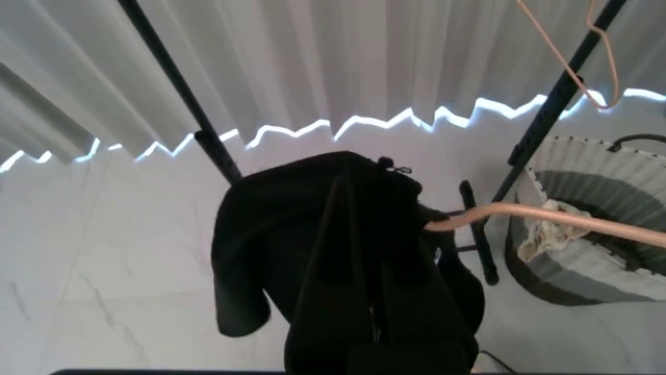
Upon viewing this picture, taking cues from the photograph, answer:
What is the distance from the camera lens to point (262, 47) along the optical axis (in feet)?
3.81

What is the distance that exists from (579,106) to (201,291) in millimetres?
1752

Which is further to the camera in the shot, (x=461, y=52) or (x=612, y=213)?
(x=461, y=52)

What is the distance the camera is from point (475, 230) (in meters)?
1.22

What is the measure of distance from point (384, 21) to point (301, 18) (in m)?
0.27

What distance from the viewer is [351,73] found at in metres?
1.30

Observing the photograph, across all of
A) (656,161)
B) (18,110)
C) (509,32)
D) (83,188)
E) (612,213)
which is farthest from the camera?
(83,188)

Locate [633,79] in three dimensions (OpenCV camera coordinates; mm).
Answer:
(1240, -455, 1373)

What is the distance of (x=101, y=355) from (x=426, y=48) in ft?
5.21

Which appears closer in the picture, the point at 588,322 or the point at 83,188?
the point at 588,322

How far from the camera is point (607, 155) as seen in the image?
0.88 metres

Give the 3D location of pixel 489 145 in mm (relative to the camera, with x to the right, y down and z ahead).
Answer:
(669, -190, 1421)

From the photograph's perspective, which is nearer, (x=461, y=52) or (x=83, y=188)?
(x=461, y=52)

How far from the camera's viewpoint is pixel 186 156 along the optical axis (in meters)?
1.55

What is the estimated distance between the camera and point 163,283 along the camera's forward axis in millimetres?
1280

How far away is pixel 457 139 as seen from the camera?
1.45m

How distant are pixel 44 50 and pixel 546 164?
5.441ft

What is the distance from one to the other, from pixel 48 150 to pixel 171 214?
0.73 m

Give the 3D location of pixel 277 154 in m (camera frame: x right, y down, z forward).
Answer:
(-0.243, -0.158, 1.513)

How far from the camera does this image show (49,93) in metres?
1.30

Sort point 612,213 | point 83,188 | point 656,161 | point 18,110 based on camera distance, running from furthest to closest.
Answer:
point 83,188, point 18,110, point 612,213, point 656,161

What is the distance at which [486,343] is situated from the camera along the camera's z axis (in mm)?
1074

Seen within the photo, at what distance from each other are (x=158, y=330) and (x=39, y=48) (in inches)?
41.34
